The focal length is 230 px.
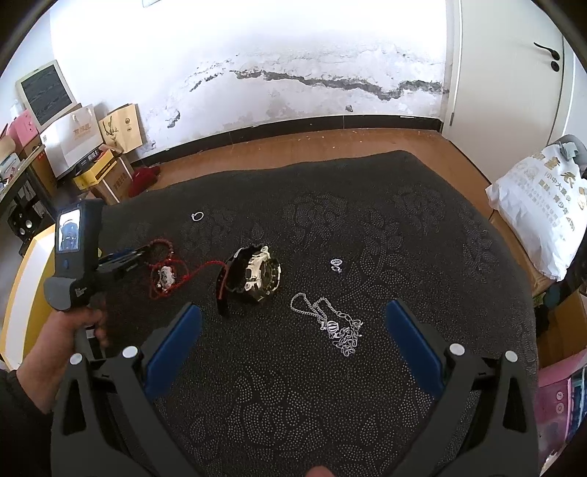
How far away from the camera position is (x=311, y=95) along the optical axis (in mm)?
1243

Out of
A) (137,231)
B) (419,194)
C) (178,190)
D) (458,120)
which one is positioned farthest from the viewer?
(458,120)

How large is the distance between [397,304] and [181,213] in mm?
363

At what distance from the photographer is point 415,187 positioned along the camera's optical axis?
328 mm

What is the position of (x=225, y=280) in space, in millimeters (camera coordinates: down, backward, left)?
(43, -232, 76)

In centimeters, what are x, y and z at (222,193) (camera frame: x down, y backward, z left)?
(-8.1, -36.9, 12.7)

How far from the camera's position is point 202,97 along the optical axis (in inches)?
46.09

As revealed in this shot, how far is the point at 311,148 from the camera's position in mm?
1295

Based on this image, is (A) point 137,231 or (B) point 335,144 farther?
(B) point 335,144

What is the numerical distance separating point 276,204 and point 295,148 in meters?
1.111

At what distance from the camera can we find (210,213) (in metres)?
0.340

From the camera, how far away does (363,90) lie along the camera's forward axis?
1.206 metres

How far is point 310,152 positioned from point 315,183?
1.009m

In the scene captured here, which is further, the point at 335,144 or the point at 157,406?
the point at 335,144

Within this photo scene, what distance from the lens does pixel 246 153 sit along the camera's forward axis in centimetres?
134.9

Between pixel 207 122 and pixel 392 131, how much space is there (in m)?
1.311

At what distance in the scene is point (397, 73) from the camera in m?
1.086

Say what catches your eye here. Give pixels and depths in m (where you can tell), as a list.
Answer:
- white bag (539,205)
- dark red bead bracelet (161,242)
- white pendant (167,277): 0.262 m
- silver ring (197,216)
- silver chain (337,326)
